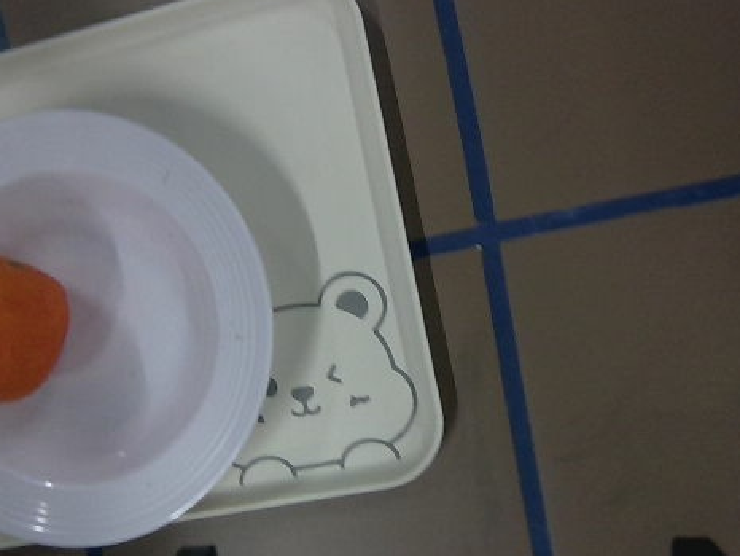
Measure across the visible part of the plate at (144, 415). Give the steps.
Physical size ≈ 22.5 cm
Opposite edges: (72, 110), (72, 545)
Size in pixels = 545 - 110 = 435 px
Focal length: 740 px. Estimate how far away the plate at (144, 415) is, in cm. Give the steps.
Depth = focal length · physical size / size in pixels = 740 · 22.5 / 435 = 38.3 cm
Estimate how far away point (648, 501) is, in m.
0.364
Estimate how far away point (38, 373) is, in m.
0.369
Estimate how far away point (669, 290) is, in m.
0.357
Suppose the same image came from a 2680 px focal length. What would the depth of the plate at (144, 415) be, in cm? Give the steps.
Depth = focal length · physical size / size in pixels = 2680 · 22.5 / 435 = 138.6 cm
